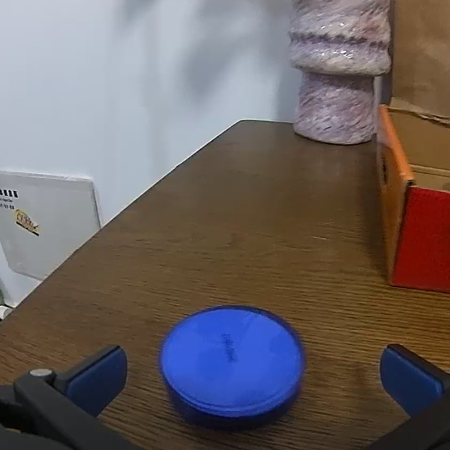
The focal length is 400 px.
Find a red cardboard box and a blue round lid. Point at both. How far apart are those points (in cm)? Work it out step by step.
Red cardboard box: pixel (448, 239), depth ≈ 21.2 cm
Blue round lid: pixel (231, 359), depth ≈ 17.3 cm
Difference in the image plane ≈ 13.4 cm
Depth difference = 21.2 − 17.3 = 3.9 cm
Distance = √(difference in the image plane² + depth difference²) = √(13.4² + 3.9²) = 14.0 cm
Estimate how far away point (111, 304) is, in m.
0.230
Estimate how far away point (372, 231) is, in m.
0.304
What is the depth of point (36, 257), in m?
0.976
